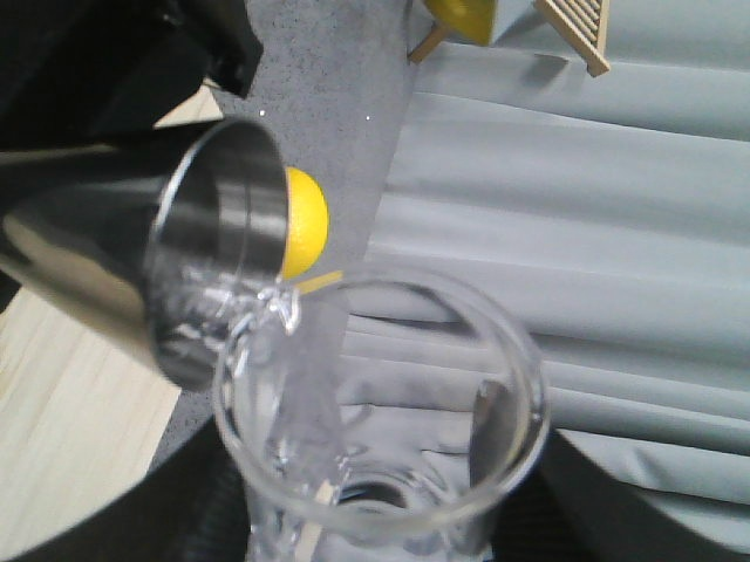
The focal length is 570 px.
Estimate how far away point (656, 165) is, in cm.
74.2
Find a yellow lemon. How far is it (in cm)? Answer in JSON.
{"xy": [306, 237], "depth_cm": 33.9}
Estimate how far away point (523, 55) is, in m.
0.872
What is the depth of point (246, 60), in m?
0.176
